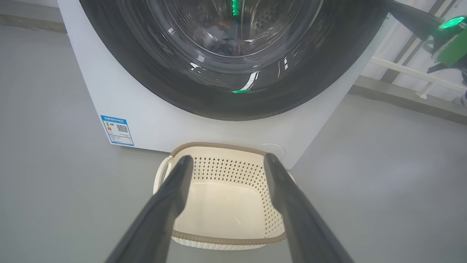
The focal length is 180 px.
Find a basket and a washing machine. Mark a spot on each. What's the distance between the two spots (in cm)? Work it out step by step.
Basket: at (229, 220), depth ≈ 44.6 cm
Washing machine: at (221, 71), depth ≈ 35.5 cm
Difference across the image ≈ 34.6 cm
Depth difference = 44.6 - 35.5 = 9.1 cm
Straight-line distance = sqrt(difference across the image^2 + depth difference^2) = sqrt(34.6^2 + 9.1^2) = 35.8 cm
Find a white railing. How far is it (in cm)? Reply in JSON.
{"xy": [385, 62], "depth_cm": 114.9}
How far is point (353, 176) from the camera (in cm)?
63.5
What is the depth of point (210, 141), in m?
0.496
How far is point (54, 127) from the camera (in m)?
0.543
